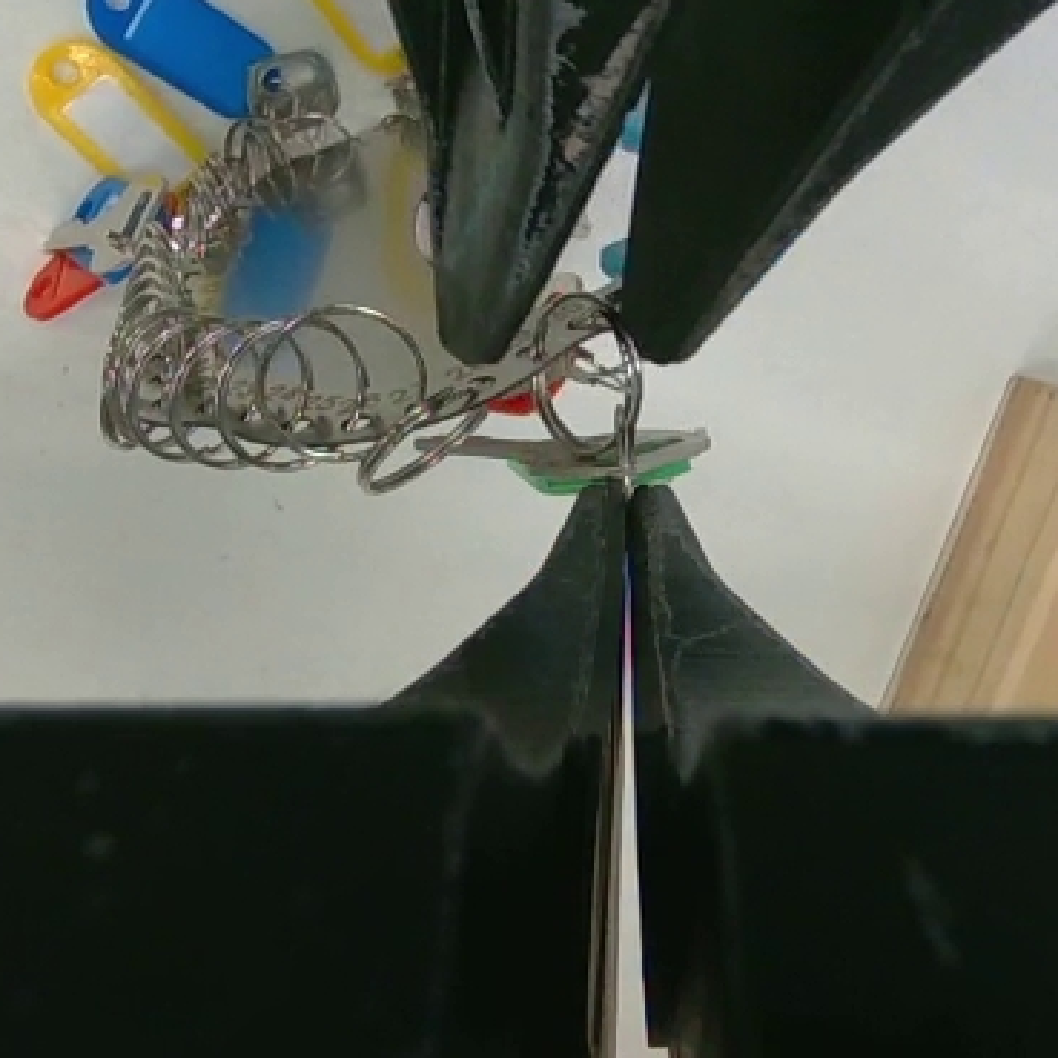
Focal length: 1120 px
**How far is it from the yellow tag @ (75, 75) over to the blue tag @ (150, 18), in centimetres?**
approximately 2.2 cm

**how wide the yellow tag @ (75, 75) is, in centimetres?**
approximately 2.3 cm

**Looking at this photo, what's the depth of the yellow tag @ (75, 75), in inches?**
approximately 10.3 in

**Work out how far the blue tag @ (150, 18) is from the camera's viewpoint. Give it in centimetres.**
approximately 26.3 cm

